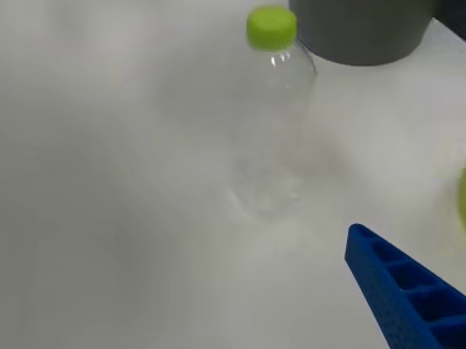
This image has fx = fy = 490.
### will need to grip the bottle at x=276, y=81, how wide is it
1.9 inches

### What does the lime-green cap at x=270, y=29 measure across?
1.2 inches

### How far from the camera would you say the lime-green cap at x=270, y=29 is?
11.8 inches

